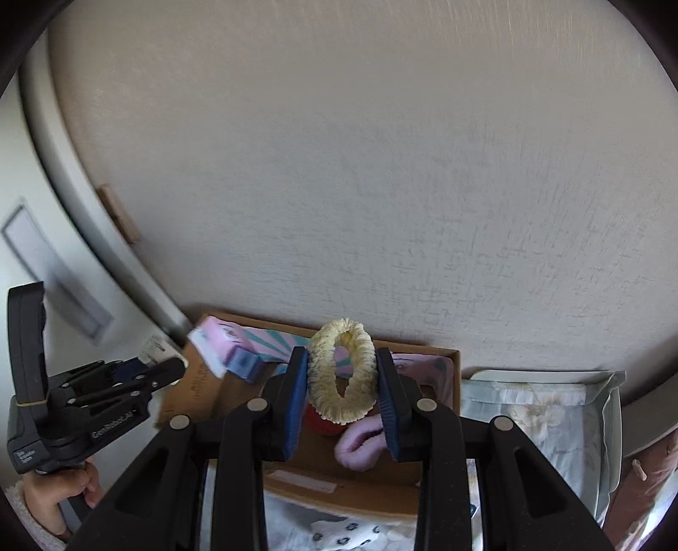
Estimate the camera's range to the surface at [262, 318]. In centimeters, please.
30.1 cm
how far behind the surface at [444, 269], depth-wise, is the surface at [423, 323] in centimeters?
5.5 cm
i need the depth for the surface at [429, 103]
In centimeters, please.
9.9 cm
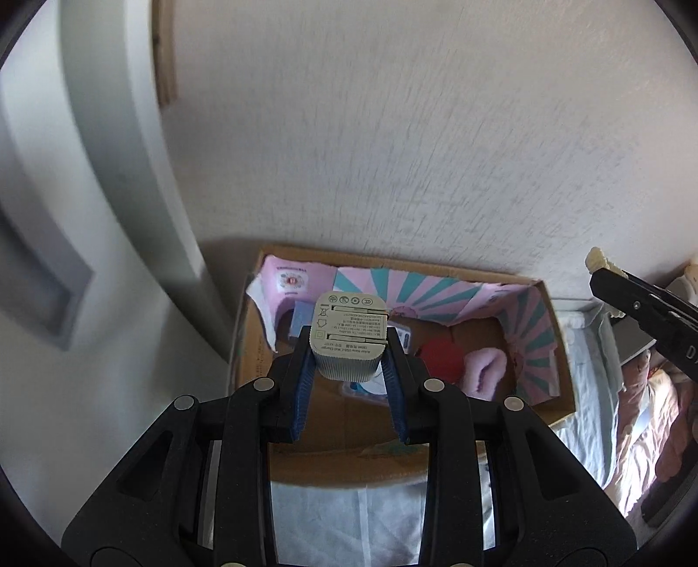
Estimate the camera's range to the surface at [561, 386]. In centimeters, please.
19.5 cm
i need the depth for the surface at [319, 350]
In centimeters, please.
9.8 cm
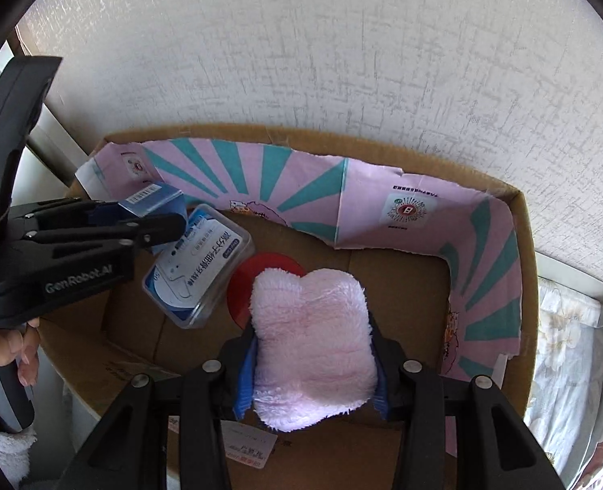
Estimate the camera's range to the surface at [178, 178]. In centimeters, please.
17.2 cm
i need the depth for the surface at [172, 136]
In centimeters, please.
14.2 cm
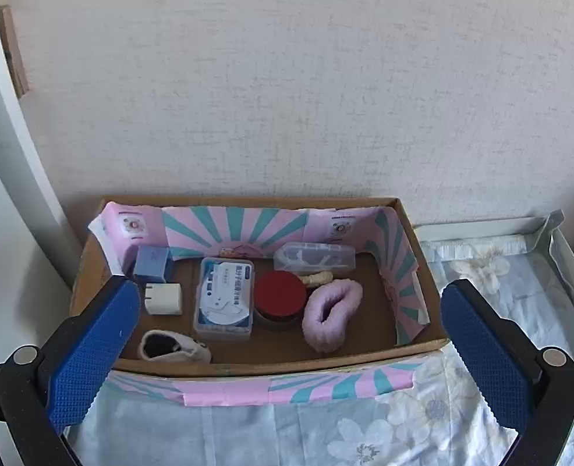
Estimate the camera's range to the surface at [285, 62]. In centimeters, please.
26.0 cm
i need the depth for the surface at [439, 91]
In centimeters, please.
30.8 cm
